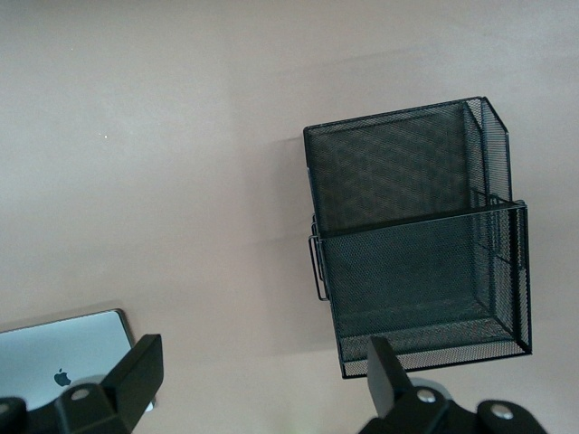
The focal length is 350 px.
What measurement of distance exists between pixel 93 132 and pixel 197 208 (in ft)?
0.671

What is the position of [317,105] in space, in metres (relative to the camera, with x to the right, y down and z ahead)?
(0.040, -0.174, 0.537)

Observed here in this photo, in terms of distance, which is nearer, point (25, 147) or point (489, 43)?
point (489, 43)

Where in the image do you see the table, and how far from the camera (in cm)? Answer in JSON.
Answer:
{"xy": [208, 199], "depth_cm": 57.5}

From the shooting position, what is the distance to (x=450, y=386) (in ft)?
2.073

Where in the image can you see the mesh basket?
(407, 280)

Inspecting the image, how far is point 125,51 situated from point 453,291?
65.2 cm

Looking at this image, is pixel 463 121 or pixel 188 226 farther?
pixel 188 226

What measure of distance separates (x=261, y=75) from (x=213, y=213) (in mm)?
231

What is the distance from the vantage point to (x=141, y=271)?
606 mm

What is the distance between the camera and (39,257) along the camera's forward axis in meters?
0.608

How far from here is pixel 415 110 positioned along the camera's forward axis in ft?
1.738

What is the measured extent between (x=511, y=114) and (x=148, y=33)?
0.563 m

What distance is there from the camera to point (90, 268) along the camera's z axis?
0.609 m

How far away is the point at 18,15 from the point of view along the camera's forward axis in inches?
20.70

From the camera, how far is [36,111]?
1.820ft

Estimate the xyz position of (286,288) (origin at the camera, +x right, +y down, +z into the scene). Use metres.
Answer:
(-0.009, 0.121, 0.603)

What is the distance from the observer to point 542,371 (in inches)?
24.29

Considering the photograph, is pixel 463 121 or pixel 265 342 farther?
pixel 265 342
